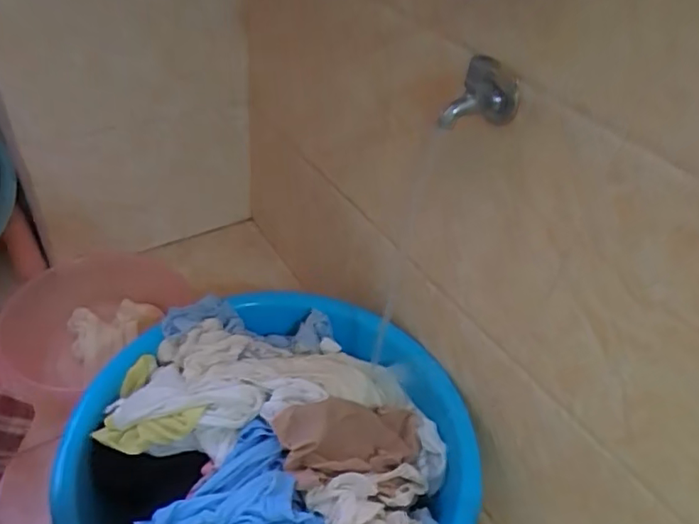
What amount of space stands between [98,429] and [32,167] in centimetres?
53.7

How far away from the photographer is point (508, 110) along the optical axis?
1.787ft

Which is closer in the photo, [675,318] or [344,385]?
[675,318]

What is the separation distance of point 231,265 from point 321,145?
0.322 m

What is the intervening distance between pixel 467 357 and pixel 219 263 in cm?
60.7

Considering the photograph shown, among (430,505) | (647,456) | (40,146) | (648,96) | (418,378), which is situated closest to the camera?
(648,96)

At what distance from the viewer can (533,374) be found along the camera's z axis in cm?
62.4

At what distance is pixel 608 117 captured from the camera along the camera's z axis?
453 millimetres

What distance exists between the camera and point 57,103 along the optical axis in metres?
0.909

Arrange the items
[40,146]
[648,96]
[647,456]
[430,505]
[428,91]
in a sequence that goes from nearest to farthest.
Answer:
1. [648,96]
2. [647,456]
3. [428,91]
4. [430,505]
5. [40,146]

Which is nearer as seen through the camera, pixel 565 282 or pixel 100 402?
pixel 565 282

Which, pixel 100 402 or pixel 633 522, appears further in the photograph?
pixel 100 402

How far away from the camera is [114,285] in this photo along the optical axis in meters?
0.975

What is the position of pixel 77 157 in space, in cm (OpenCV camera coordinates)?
(-47.7, -18.2, 96.9)

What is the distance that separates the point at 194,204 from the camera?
1.211 metres

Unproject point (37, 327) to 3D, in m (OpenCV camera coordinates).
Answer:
(-0.586, 0.123, 1.041)

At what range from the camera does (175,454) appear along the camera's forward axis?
0.682 metres

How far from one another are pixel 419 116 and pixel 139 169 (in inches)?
23.92

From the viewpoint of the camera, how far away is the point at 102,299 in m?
0.989

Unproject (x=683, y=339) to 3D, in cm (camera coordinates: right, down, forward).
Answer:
(28.1, 6.5, 46.6)

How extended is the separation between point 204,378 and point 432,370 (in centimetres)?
31.4

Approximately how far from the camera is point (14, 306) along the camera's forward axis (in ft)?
3.413

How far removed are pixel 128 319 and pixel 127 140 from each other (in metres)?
0.323
